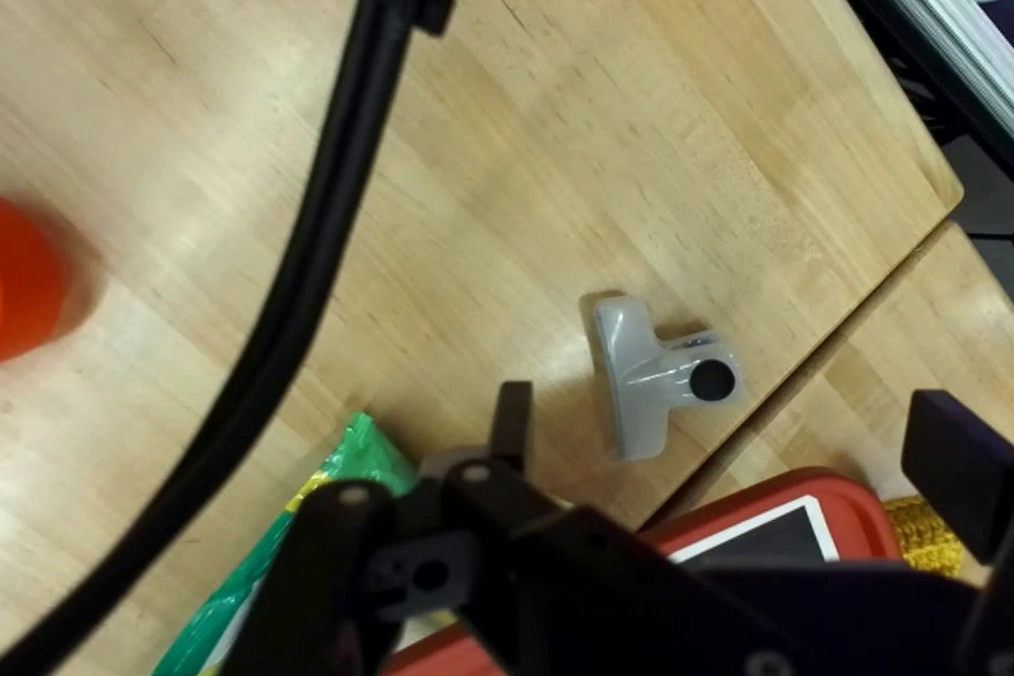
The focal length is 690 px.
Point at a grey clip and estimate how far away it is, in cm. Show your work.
Position in the image: (671, 374)
Edges: (609, 382), (735, 359)
Apparent size = sqrt((735 - 609)^2 + (382 - 359)^2) = 128 px
Real size: about 6.3 cm
Depth = focal length * real size / apparent size = 690 * 6.3 / 128 = 34.0 cm
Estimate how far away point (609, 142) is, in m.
0.346
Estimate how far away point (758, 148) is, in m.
0.368
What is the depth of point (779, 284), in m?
0.385
